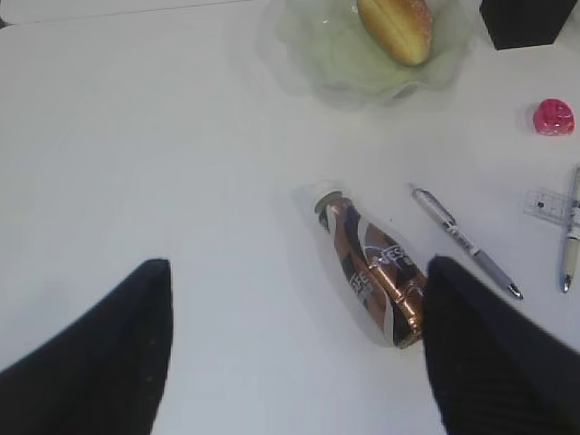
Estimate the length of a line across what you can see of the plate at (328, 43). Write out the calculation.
Physical size ≈ 21.0 cm
Edge pixels: (284, 11), (467, 44)
Apparent size = sqrt((467 - 284)^2 + (44 - 11)^2) = 186 px
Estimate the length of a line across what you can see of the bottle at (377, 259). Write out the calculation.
Physical size ≈ 5.5 cm
Edge pixels: (348, 280), (399, 244)
Apparent size = sqrt((399 - 348)^2 + (280 - 244)^2) = 62 px
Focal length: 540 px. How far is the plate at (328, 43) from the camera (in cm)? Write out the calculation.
Depth = focal length * physical size / apparent size = 540 * 21.0 / 186 = 61.0 cm
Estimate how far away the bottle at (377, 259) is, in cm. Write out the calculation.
Depth = focal length * physical size / apparent size = 540 * 5.5 / 62 = 47.9 cm
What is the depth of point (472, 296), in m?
0.10
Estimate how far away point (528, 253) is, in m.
0.52
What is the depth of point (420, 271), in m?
0.47
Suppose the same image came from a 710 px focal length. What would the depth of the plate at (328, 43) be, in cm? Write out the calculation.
Depth = focal length * physical size / apparent size = 710 * 21.0 / 186 = 80.2 cm
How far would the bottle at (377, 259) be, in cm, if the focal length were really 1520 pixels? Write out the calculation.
Depth = focal length * physical size / apparent size = 1520 * 5.5 / 62 = 134.8 cm
